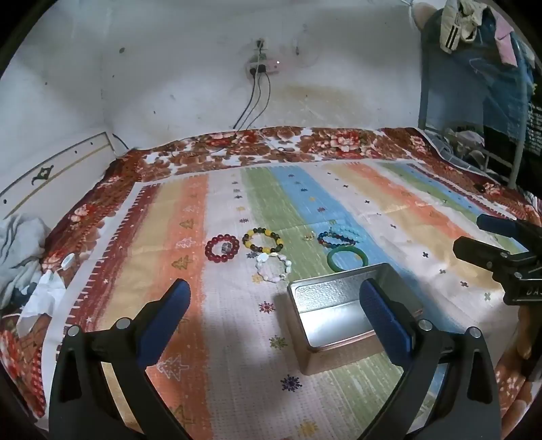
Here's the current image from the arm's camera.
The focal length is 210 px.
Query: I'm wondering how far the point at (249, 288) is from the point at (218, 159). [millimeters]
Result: 698 mm
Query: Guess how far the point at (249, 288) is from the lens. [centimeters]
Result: 30.9 cm
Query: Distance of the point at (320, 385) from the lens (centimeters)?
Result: 17.4 cm
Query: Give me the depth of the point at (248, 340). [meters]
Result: 0.230 m
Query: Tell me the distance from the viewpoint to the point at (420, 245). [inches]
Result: 14.7 in
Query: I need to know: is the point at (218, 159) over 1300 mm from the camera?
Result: no
